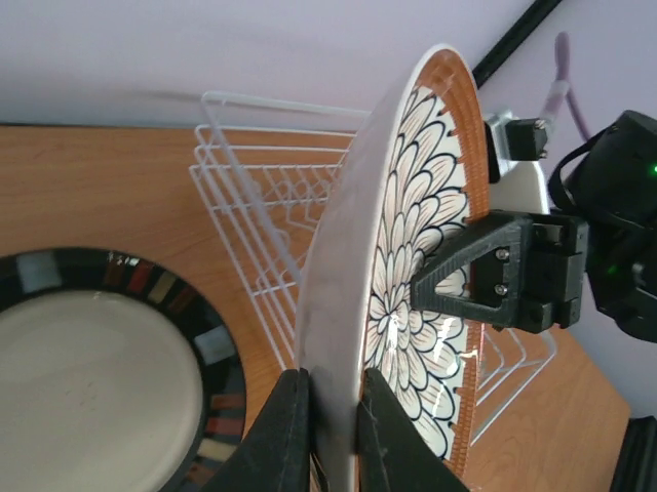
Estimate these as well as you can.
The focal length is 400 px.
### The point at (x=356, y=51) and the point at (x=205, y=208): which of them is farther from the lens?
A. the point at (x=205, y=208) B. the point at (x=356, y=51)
B. the point at (x=356, y=51)

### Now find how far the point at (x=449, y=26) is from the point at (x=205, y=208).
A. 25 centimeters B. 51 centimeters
B. 51 centimeters

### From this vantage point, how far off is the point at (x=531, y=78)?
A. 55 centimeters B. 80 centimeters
B. 80 centimeters

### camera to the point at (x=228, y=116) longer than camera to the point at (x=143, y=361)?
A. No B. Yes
B. Yes

